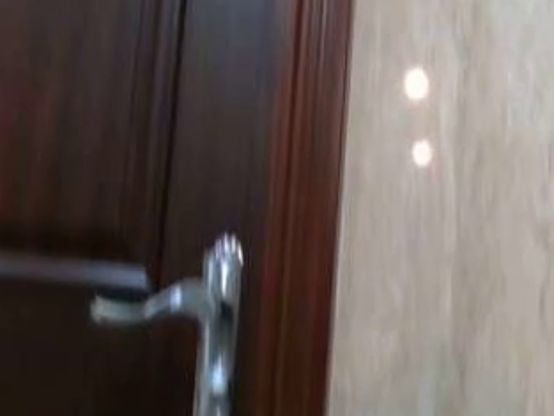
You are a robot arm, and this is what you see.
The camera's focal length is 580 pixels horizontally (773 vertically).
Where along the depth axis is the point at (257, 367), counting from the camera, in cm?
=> It's 41.5 centimeters away.
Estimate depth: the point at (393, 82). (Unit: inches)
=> About 17.3 inches.
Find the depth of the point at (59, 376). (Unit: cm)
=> It's roughly 57.9 centimeters from the lens.
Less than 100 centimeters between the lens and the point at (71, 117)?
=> Yes.
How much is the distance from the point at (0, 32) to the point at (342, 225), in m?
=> 0.419 meters or so.
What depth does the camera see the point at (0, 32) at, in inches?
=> Estimated at 25.7 inches.
